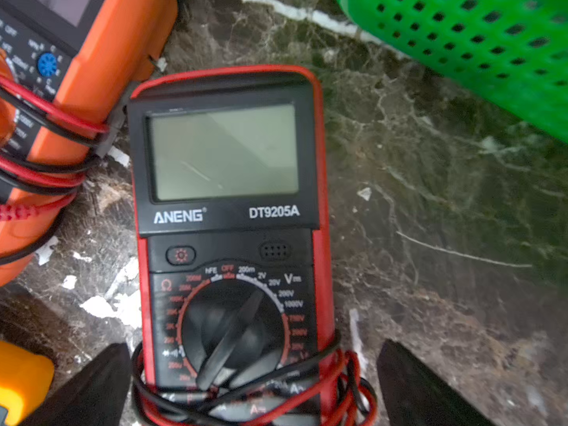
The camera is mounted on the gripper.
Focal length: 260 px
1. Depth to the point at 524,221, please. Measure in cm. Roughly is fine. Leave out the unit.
15
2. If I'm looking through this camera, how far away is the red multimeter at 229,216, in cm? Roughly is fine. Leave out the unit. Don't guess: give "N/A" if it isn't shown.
11
